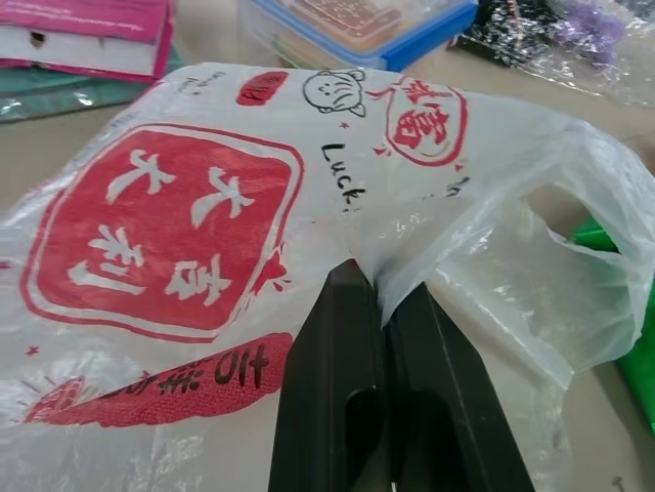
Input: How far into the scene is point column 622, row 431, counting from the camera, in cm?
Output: 22.0 cm
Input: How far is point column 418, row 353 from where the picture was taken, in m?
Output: 0.063 m
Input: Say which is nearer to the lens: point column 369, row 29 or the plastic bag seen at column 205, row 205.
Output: The plastic bag seen at column 205, row 205
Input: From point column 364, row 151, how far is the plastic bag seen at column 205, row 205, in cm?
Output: 5.7 cm
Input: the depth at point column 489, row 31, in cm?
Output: 42.7 cm
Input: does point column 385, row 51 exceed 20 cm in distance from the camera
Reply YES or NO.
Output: YES
